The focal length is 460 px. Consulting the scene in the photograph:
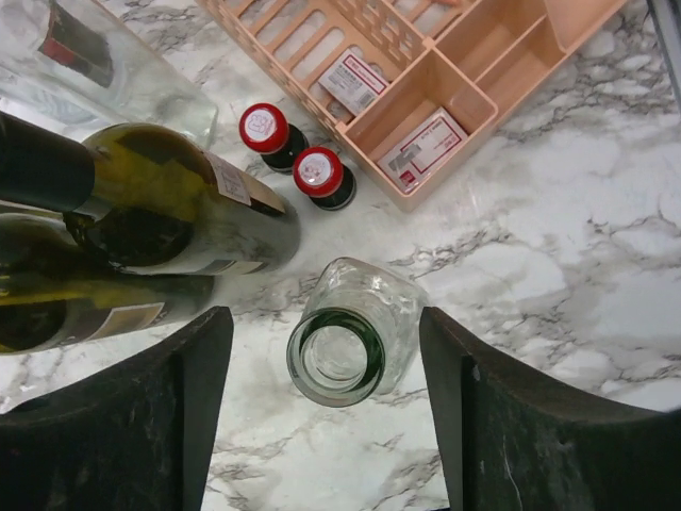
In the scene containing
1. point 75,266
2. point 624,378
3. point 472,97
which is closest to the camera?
point 75,266

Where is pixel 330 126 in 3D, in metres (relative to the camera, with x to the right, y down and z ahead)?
(-0.008, -0.098, 0.353)

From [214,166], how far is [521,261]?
25.9 centimetres

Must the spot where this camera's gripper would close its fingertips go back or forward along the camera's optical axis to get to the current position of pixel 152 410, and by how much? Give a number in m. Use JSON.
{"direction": "back", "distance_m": 0.062}

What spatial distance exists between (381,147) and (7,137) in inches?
11.37

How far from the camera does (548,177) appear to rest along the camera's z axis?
1.228 ft

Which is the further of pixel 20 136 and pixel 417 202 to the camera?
pixel 417 202

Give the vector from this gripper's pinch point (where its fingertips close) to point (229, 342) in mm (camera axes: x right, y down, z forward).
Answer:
(-31, 8, -3)

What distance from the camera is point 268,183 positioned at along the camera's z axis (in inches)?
16.10

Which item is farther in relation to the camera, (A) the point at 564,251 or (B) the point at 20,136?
(A) the point at 564,251

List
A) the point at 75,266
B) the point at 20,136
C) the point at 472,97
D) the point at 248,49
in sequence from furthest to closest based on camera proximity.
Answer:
the point at 248,49
the point at 472,97
the point at 75,266
the point at 20,136

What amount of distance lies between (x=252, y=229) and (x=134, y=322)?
10.2cm

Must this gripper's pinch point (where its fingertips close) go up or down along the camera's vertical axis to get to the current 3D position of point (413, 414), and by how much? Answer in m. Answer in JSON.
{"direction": "down", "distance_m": 0.113}

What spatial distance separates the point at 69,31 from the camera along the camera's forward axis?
253mm

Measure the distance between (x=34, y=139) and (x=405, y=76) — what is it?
23.1 centimetres

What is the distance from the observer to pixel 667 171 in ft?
1.184

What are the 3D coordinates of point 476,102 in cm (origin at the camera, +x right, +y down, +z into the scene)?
(9.2, -10.3, 31.1)

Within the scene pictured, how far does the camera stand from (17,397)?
439 millimetres

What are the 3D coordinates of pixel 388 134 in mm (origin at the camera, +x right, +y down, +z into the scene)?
(40, -100, 384)

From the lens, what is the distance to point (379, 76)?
38.1 centimetres

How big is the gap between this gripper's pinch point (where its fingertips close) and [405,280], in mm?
246

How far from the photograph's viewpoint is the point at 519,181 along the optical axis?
37.7cm

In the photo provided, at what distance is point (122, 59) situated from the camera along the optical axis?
29.4 centimetres

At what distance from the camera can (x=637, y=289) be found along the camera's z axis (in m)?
0.361

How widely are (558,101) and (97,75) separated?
0.340 m

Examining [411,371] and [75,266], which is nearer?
[75,266]

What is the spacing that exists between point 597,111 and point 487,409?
0.371 meters
